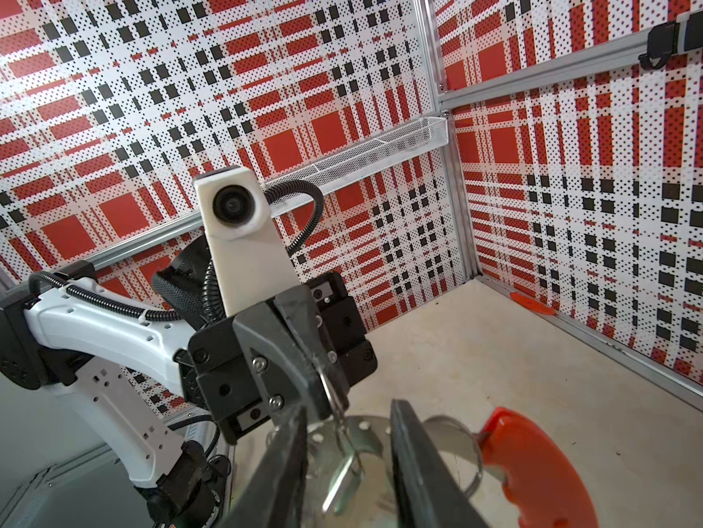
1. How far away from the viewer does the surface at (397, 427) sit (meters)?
0.083
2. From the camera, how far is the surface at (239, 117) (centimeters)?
63.2
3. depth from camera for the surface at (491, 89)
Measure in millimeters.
567
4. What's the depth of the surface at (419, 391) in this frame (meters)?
0.596
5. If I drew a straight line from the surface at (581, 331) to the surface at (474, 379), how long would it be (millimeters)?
243
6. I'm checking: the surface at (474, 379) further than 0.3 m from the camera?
Yep
